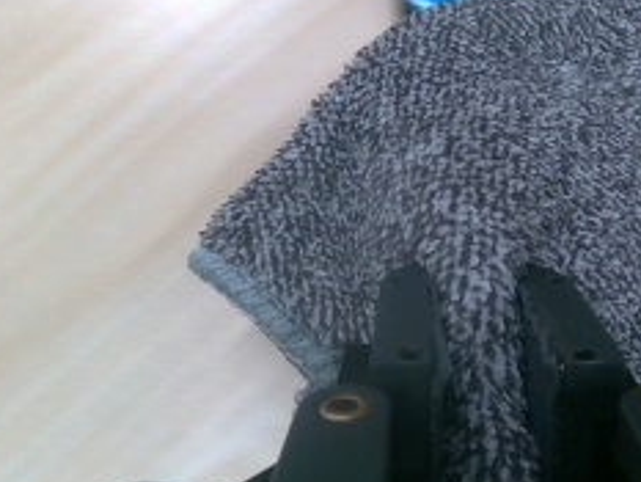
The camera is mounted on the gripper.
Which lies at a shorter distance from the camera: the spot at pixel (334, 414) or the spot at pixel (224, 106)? The spot at pixel (334, 414)
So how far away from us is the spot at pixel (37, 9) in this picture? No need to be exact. Approx. 9 inches
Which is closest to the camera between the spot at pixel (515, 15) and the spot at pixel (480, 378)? The spot at pixel (480, 378)
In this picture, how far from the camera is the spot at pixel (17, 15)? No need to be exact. Approx. 9 inches
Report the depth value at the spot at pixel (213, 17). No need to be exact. Approx. 9 inches
